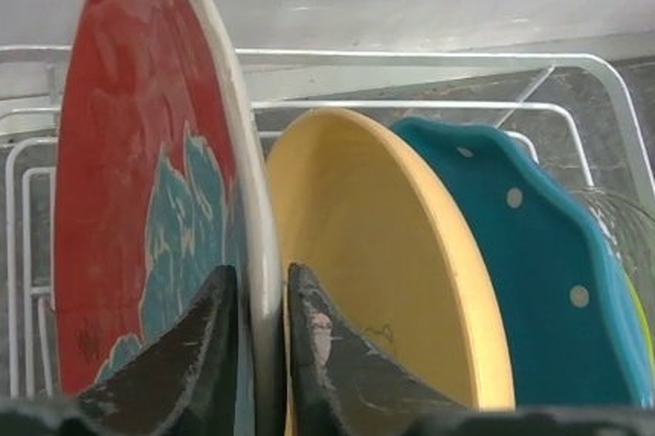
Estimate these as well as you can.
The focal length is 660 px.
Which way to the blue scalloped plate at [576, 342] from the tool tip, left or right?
Right, that's it.
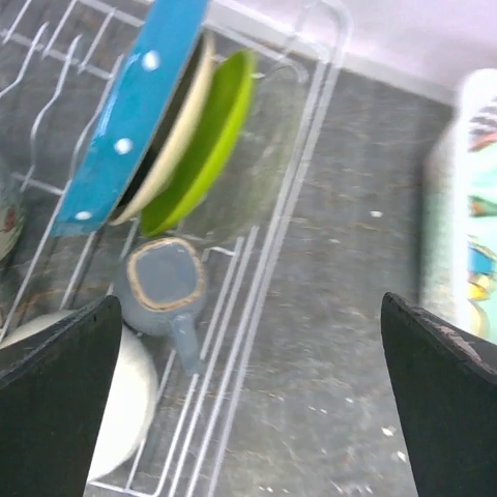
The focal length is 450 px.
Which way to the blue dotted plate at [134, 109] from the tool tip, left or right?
Left, that's it.
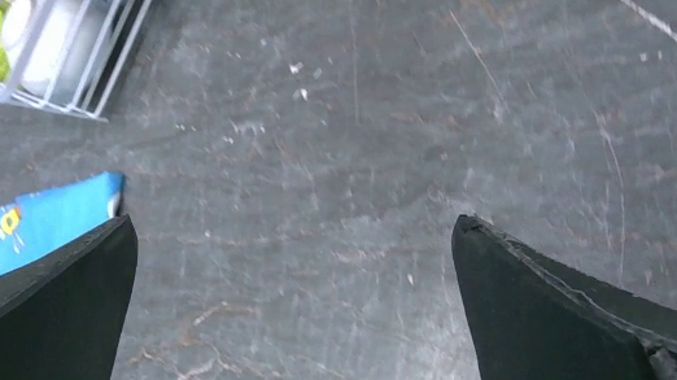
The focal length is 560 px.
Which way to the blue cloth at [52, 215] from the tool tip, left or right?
Left, that's it.
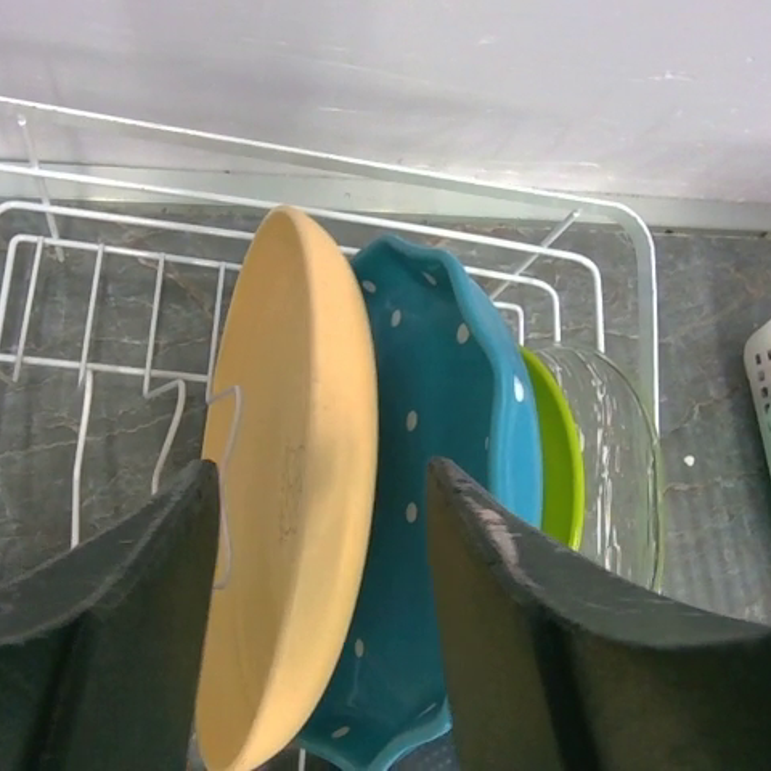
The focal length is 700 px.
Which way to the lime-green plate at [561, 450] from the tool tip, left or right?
Right, that's it.
